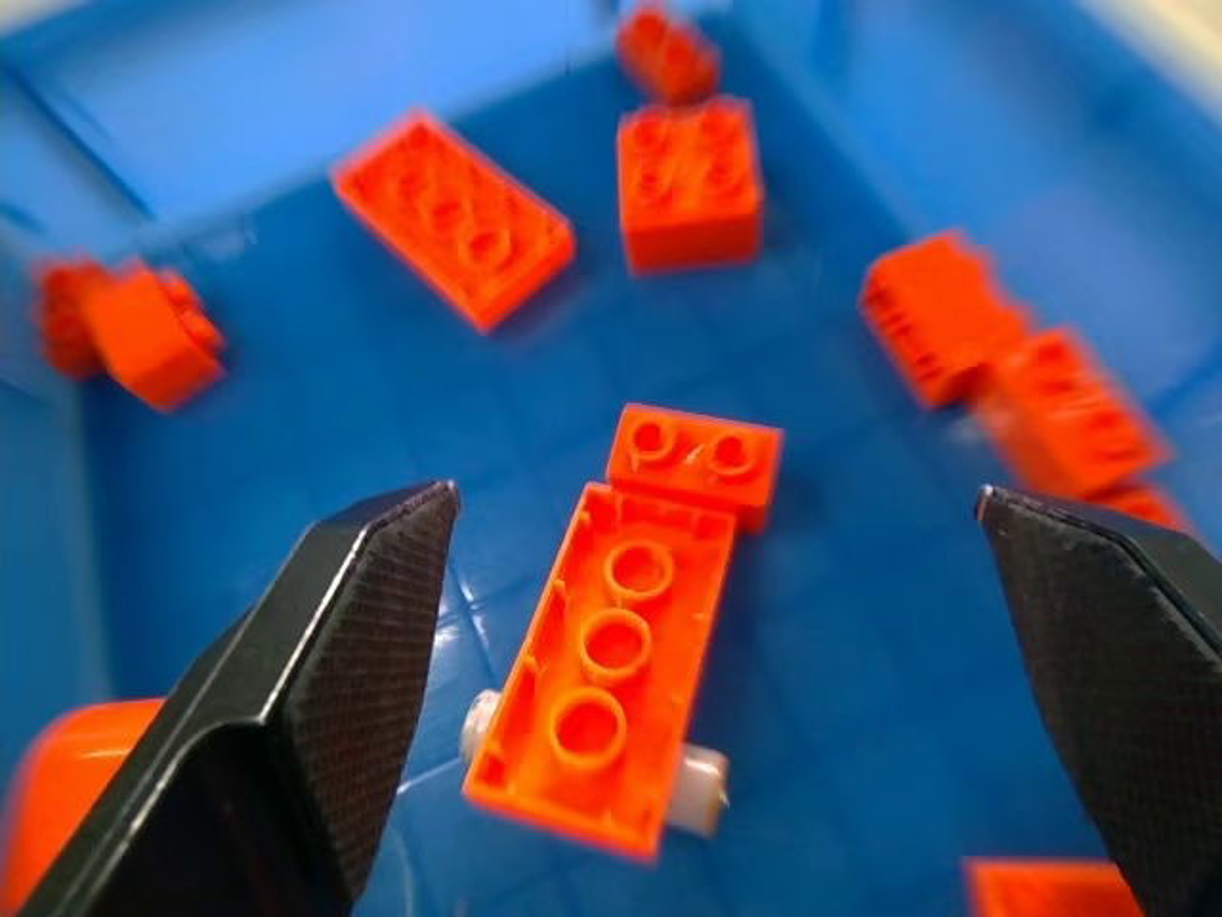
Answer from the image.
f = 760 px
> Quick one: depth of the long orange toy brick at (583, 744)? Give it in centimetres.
Approximately 13.4 centimeters
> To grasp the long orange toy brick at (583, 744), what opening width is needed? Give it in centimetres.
Approximately 3.3 centimeters
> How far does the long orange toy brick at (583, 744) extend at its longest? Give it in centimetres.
Approximately 6.5 centimeters
